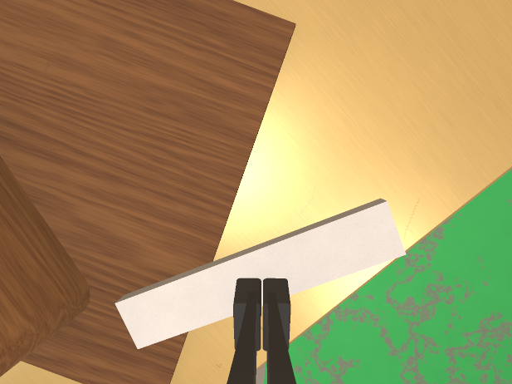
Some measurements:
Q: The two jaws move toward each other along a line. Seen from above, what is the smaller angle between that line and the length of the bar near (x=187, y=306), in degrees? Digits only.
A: 23
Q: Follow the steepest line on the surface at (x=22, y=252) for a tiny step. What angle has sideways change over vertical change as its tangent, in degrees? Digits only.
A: 0
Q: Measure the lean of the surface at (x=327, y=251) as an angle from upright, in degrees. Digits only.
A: 90
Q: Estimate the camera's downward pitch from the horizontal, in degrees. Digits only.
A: 81
